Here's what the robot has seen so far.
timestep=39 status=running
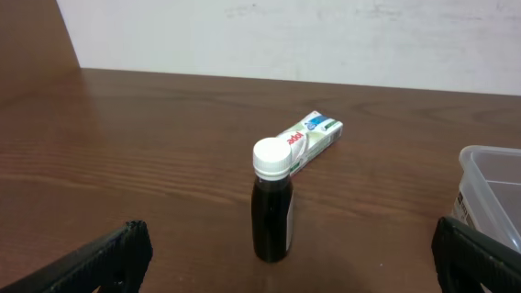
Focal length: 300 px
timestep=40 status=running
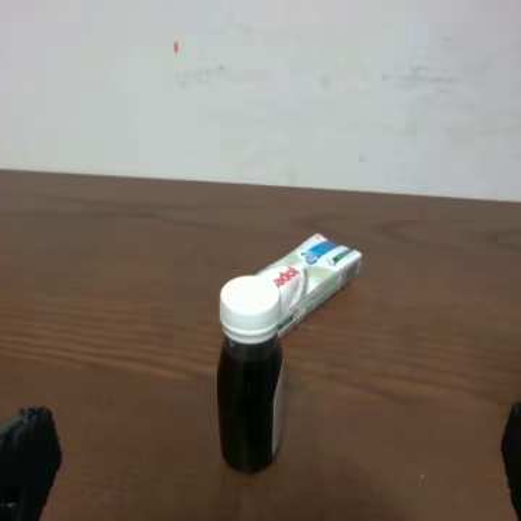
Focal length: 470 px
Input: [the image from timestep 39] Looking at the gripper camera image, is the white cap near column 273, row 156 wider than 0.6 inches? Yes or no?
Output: Yes.
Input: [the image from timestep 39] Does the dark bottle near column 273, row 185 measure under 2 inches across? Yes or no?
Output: Yes.
